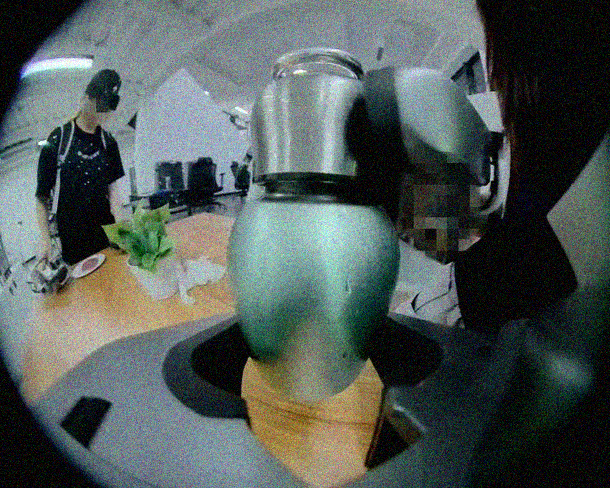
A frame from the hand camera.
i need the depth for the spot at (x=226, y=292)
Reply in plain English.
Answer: In camera coordinates, the spot at (x=226, y=292) has a depth of 24.9cm.
